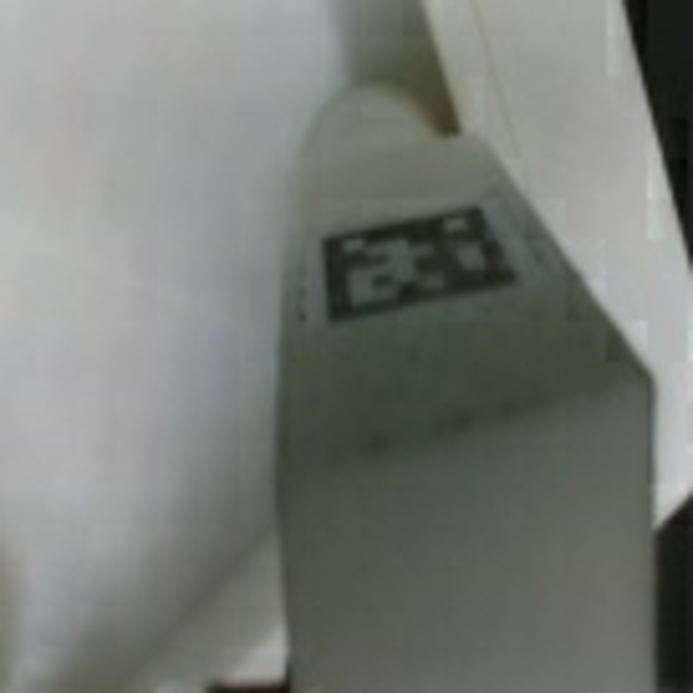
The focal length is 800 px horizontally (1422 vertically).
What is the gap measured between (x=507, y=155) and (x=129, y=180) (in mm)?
69

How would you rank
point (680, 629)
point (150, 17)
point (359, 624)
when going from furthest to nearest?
point (680, 629), point (150, 17), point (359, 624)

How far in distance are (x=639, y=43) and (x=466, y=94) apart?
0.046 m

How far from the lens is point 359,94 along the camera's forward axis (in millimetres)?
145

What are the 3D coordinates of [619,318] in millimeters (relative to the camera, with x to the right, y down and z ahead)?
(45, -3, 130)

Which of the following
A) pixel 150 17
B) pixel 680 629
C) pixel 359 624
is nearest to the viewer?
pixel 359 624

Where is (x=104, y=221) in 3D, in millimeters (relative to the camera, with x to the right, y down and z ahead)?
(-44, -13, 152)

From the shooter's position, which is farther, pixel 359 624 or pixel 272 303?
pixel 272 303

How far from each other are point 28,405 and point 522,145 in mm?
96

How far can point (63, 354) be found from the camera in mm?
156

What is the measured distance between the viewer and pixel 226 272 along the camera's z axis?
153mm

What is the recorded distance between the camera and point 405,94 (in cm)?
14.6

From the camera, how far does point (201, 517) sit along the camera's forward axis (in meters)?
0.162

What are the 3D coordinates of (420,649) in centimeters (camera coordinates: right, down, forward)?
(0.6, 1.4, 6.6)

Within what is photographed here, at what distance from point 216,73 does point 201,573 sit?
0.056m

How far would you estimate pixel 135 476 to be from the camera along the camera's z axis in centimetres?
16.0

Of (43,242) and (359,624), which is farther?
(43,242)

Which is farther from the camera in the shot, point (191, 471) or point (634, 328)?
point (191, 471)

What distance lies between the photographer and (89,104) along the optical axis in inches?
5.83

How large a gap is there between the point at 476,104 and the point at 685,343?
43 mm

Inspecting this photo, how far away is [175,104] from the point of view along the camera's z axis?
0.148 m

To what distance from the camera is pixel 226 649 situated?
146 mm

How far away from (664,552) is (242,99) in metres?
0.102
